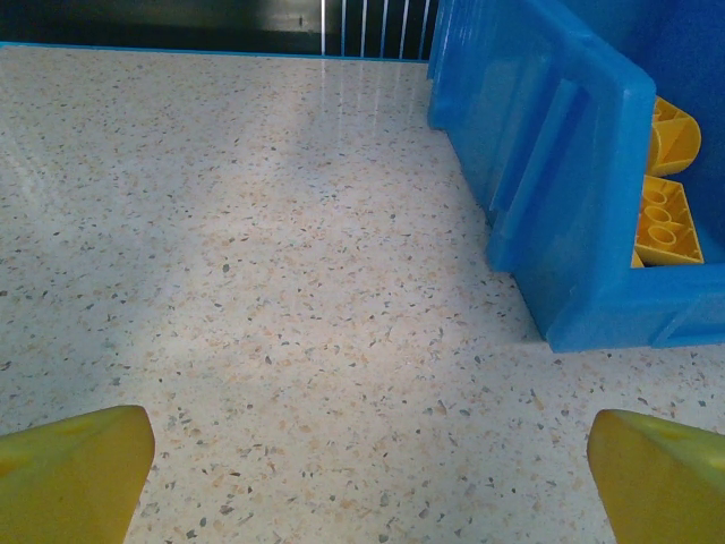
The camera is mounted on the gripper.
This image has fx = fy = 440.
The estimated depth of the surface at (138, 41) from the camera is 40.2 cm.
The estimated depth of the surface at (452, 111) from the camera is 28.9 cm.
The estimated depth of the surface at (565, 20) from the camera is 15.7 cm.
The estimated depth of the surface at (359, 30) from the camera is 40.2 cm.
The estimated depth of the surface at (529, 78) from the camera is 17.6 cm.
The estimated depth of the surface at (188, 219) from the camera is 23.9 cm.
